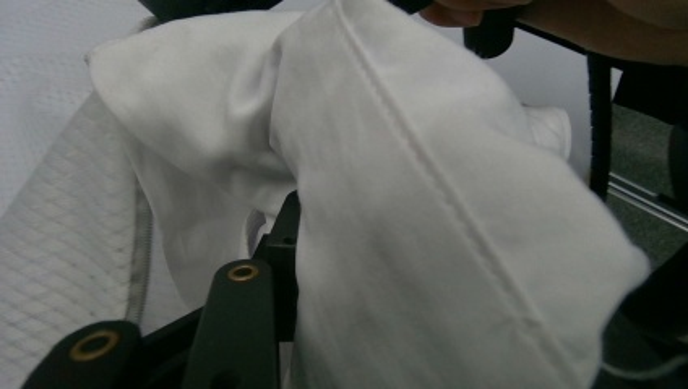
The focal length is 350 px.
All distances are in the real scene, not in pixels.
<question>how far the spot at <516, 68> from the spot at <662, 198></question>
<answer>40.1 inches.</answer>
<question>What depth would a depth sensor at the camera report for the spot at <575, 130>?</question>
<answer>10.6 inches.</answer>
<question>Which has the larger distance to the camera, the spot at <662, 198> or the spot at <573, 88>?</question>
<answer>The spot at <662, 198>.</answer>
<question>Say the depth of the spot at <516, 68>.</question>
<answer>11.8 inches.</answer>
